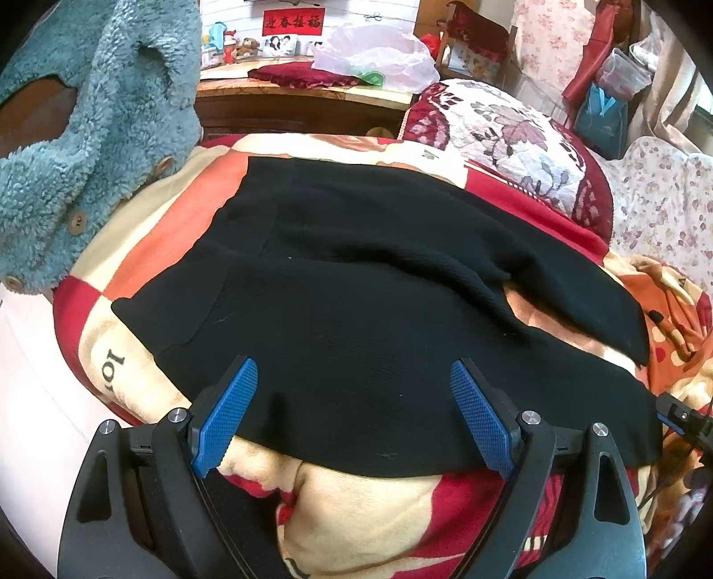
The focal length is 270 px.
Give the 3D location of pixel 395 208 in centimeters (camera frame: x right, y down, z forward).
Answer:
(3.5, -6.7, 21.4)

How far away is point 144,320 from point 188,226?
0.120 meters

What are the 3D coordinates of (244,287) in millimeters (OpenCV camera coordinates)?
(-69, -2, 165)

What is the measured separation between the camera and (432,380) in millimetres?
146

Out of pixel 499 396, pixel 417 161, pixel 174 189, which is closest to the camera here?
pixel 499 396

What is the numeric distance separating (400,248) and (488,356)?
0.311 ft

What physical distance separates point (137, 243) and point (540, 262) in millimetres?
376

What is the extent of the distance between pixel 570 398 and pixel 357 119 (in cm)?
73.9

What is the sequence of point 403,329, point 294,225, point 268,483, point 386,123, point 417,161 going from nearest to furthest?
point 268,483
point 403,329
point 294,225
point 417,161
point 386,123

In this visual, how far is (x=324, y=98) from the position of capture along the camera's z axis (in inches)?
23.20

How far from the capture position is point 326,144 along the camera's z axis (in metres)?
0.345

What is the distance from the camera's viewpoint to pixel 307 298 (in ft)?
0.545

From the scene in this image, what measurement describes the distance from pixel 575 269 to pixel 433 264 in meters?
0.213

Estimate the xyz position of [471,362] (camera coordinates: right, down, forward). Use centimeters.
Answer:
(4.9, 2.9, 10.3)

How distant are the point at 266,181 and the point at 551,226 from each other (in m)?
0.396

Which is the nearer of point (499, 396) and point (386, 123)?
point (499, 396)

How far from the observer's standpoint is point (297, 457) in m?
0.117

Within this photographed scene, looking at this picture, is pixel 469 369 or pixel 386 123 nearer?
pixel 469 369

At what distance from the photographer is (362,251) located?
192mm

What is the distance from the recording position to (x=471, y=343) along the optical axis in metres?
0.164

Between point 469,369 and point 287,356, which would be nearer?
point 469,369

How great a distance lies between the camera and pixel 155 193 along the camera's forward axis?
241mm

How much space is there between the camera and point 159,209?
0.765 feet
